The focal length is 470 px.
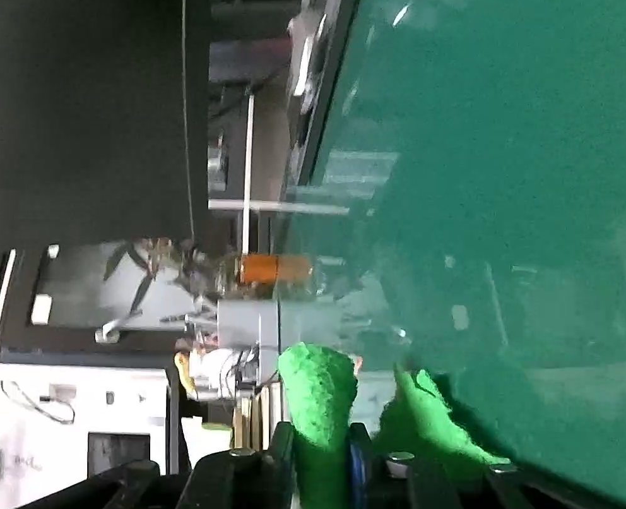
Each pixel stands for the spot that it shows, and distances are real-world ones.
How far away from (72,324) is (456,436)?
4.525 feet

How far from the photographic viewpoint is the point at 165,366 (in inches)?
47.79

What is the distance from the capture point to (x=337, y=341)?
12.62 inches

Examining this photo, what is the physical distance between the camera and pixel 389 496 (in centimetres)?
8.6

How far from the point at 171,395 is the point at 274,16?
35.99 inches

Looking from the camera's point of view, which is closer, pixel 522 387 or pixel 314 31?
pixel 522 387

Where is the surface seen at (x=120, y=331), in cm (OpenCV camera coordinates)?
(-55.1, 20.7, 125.0)

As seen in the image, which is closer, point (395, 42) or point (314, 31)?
point (395, 42)

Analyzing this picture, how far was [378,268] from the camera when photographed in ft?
0.788

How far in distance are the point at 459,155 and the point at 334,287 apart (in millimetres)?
190

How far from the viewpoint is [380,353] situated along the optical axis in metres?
0.229

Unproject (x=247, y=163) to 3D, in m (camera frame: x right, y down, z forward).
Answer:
(-0.248, -0.350, 1.757)

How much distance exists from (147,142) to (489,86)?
38.1 centimetres

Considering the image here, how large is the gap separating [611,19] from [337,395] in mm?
126

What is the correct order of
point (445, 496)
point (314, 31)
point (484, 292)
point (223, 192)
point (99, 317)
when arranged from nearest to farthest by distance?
point (445, 496) → point (484, 292) → point (314, 31) → point (99, 317) → point (223, 192)

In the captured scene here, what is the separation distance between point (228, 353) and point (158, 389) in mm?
462

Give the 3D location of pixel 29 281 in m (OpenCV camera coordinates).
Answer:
(-0.898, 0.054, 1.296)

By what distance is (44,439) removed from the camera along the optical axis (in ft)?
3.891

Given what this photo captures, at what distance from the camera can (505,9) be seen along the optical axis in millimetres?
124

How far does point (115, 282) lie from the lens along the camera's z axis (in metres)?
1.391

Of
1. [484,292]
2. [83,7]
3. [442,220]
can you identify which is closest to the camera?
[484,292]

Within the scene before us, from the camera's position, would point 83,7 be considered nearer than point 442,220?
No

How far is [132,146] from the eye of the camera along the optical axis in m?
0.441
